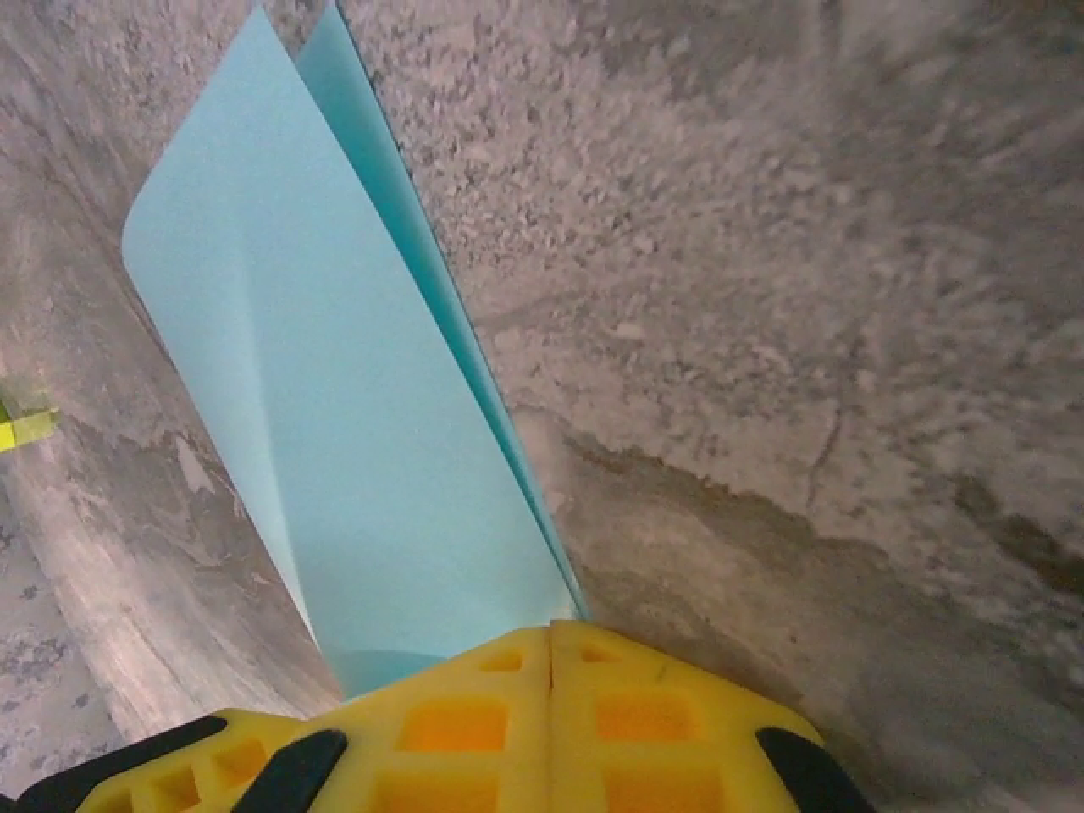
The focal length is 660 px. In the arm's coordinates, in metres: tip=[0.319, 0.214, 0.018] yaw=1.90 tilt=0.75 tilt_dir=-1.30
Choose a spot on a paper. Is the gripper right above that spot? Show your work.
Paper: at (390, 507)
Spot straight below the gripper: (565, 646)
Gap right in the image ~ -0.038 m
Gap up in the image ~ 0.010 m
Image right, in the arm's axes = (cos(yaw), sin(yaw)) = (cos(1.90), sin(1.90)) = (-0.323, 0.946)
Image up, in the arm's axes = (-sin(yaw), cos(yaw)) = (-0.946, -0.323)
Move = gap right * image right + gap up * image up = -0.038 * (-0.323, 0.946) + 0.010 * (-0.946, -0.323) = (0.003, -0.039) m
Target = tip + move = (0.319, 0.214) + (0.003, -0.039) = (0.322, 0.175) m
Distance to move = sqrt(0.003**2 + (-0.039)**2) = 0.039 m
Lined up (within 0.02 m)? 0.039 >= 0.02, so no
